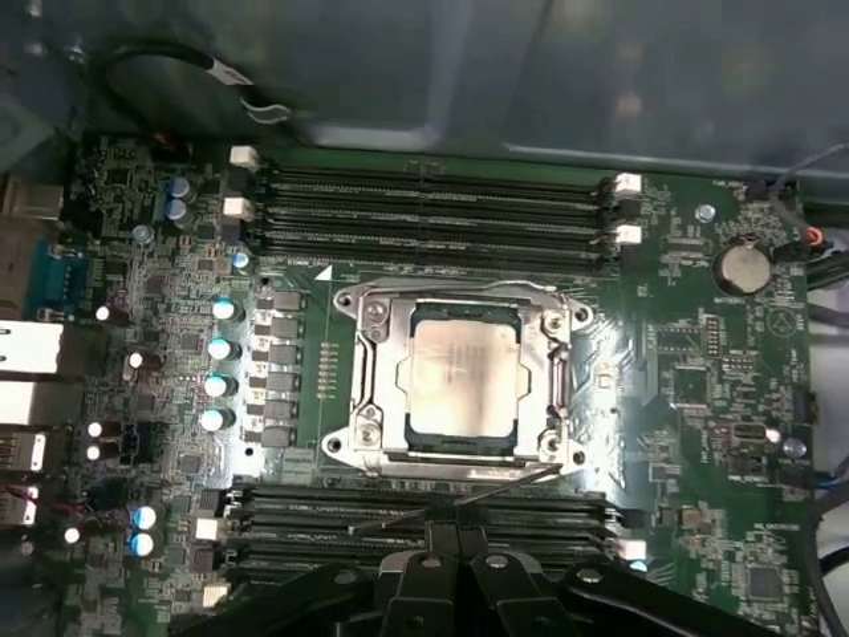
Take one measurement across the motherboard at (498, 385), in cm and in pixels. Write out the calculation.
True size ≈ 29.3 cm
Edges: (84, 387), (808, 384)
Apparent size = √((808 - 84)² + (387 - 384)²) = 724 px
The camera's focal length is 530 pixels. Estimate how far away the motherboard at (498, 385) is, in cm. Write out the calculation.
Depth = focal length × true size / apparent size = 530 × 29.3 / 724 = 21.4 cm
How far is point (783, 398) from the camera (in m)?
0.21
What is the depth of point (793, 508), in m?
0.21
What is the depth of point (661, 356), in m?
0.21
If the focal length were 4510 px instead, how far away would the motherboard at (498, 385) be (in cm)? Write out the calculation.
Depth = focal length × true size / apparent size = 4510 × 29.3 / 724 = 182.5 cm
